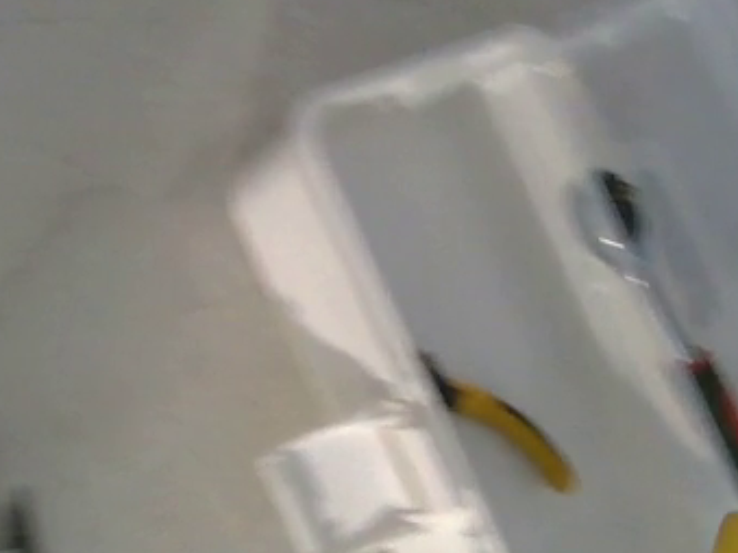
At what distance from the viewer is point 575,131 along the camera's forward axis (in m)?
0.367

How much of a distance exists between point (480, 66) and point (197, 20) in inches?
4.80

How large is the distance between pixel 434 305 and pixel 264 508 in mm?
123

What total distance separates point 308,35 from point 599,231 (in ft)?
0.516

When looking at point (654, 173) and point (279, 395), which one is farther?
point (654, 173)

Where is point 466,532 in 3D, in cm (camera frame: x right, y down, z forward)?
(3.4, 9.0, 31.1)

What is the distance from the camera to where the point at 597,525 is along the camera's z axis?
426mm

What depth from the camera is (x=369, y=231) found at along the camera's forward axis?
386 mm

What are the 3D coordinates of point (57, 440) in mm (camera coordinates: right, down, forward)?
(-109, 58, 291)

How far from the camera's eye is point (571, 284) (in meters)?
0.455

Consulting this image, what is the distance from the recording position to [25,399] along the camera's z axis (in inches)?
11.30

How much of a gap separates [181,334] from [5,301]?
6.8cm

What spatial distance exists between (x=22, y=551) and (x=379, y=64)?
0.877ft

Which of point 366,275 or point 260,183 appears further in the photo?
point 260,183

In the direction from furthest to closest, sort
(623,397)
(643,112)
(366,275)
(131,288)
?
(623,397), (643,112), (131,288), (366,275)

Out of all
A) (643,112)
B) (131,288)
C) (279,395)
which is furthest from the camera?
(643,112)

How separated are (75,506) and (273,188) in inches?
5.23

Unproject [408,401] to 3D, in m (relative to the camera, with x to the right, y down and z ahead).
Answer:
(0.013, 0.043, 0.303)

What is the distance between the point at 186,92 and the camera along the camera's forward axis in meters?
0.350

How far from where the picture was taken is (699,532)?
1.548 feet

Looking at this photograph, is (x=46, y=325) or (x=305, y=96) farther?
(x=305, y=96)

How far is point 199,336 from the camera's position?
0.331 m

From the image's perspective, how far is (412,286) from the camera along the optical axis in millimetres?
393
